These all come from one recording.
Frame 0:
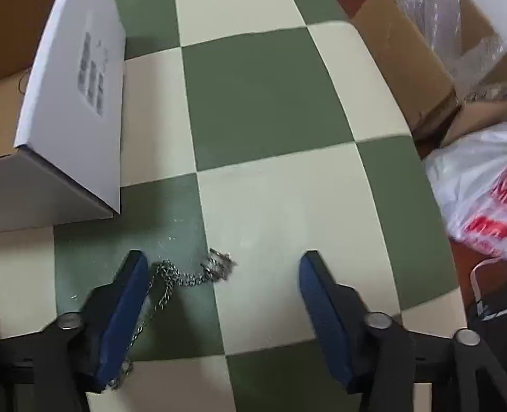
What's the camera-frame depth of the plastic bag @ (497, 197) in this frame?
roughly 427 millimetres
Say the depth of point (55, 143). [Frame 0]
roughly 85 millimetres
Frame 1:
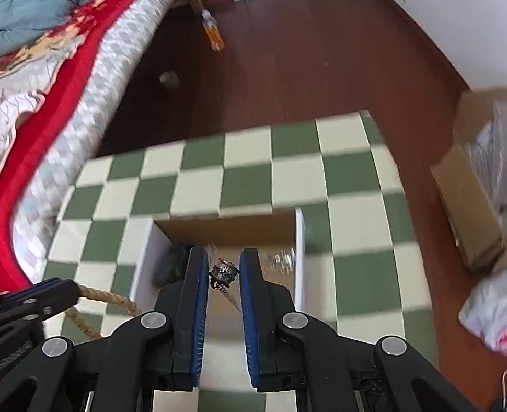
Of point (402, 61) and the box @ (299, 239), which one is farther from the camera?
point (402, 61)
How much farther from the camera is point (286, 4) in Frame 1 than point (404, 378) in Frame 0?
1753 millimetres
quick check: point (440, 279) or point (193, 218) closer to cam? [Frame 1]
point (193, 218)
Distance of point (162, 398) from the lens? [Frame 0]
roughly 116 millimetres
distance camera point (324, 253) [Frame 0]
roughly 133 millimetres
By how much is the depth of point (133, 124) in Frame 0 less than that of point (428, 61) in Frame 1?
1060 millimetres
